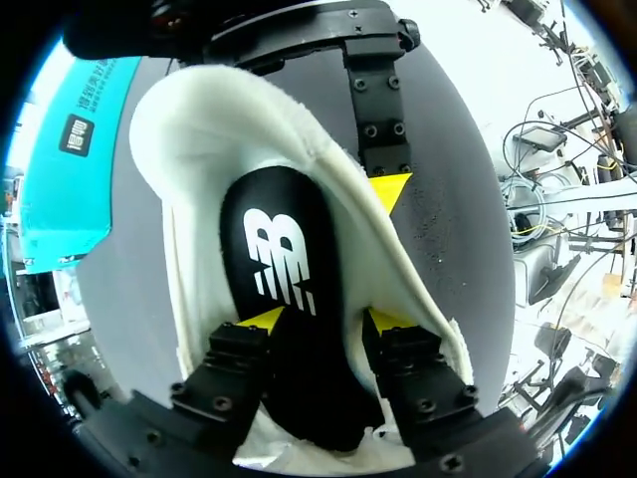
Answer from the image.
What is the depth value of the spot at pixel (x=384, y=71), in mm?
65 millimeters.

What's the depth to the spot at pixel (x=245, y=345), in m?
0.070 meters.

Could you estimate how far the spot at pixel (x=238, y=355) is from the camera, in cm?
6.8 centimeters.

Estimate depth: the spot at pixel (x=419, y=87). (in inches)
5.2 inches.

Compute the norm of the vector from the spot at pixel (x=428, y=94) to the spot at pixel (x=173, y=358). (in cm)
36.1 centimeters.

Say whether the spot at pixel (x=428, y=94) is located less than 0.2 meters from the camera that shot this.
Yes.

